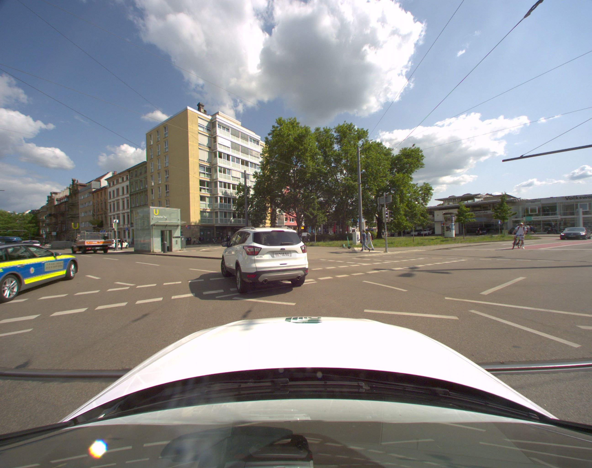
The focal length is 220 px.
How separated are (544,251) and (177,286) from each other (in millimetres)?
19420

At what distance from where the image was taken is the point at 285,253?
5256 millimetres

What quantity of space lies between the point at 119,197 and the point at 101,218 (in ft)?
49.4

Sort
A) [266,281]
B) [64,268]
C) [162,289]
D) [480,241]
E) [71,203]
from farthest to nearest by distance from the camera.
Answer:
[71,203], [480,241], [64,268], [162,289], [266,281]

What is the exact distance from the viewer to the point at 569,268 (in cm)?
760

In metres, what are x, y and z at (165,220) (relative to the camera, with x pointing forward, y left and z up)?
(21.33, 13.01, 1.17)

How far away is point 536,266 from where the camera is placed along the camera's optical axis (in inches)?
325

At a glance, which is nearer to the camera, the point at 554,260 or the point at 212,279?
the point at 212,279

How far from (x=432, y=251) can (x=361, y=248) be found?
5027mm

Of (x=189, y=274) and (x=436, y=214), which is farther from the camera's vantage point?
(x=436, y=214)

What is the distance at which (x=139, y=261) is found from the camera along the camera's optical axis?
14.2 meters

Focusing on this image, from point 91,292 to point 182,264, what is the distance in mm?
5554

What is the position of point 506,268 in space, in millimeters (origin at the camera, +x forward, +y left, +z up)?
(8044, -7500, -1274)

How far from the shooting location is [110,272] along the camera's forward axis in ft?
31.6

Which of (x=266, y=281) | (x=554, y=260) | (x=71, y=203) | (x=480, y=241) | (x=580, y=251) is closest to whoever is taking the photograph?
(x=266, y=281)

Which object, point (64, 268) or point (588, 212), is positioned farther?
point (588, 212)

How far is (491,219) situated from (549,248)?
53.0m

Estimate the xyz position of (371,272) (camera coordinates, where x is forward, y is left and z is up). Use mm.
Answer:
(8109, -2632, -1417)

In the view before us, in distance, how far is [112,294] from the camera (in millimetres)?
5814

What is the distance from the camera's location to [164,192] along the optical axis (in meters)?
41.5

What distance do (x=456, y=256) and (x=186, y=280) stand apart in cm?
1353

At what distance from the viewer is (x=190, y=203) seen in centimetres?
3691

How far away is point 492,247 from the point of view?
1729 cm
